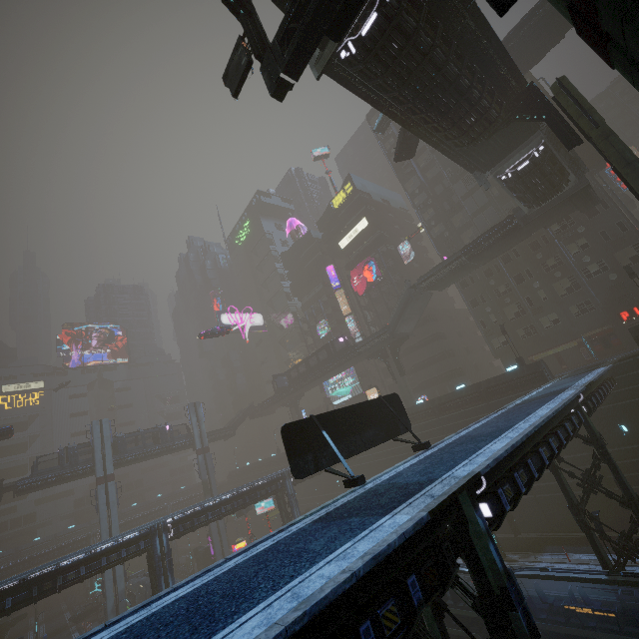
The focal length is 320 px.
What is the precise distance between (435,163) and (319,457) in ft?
162

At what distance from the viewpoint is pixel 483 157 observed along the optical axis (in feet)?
80.0

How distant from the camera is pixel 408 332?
4447 centimetres

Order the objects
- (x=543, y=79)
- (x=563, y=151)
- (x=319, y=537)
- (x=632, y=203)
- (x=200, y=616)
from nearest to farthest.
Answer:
(x=200, y=616) < (x=319, y=537) < (x=563, y=151) < (x=543, y=79) < (x=632, y=203)

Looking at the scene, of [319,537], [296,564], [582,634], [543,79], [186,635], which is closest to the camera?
[186,635]

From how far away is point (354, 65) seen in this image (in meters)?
14.2

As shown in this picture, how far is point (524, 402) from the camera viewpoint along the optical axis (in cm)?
1894

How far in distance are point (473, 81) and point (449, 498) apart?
1977 centimetres

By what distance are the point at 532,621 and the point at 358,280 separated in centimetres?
5153

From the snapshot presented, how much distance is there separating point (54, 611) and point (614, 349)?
107156mm

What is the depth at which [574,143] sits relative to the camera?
58.0 ft

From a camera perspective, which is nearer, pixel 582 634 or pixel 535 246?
pixel 582 634

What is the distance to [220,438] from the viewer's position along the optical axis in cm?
6088

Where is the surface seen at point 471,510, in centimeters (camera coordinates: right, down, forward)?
(383, 482, 805)

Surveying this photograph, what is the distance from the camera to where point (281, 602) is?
457 centimetres

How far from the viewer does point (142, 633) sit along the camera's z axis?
17.1ft

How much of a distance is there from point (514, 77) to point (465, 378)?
124 ft

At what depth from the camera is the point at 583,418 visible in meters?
16.6

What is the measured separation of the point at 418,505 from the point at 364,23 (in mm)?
17280

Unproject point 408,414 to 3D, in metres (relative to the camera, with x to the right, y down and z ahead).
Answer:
(11.19, 11.94, 40.00)

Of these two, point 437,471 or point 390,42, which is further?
point 390,42

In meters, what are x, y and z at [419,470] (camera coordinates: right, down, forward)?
(3.22, 4.85, 10.24)

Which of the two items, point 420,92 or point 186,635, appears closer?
point 186,635
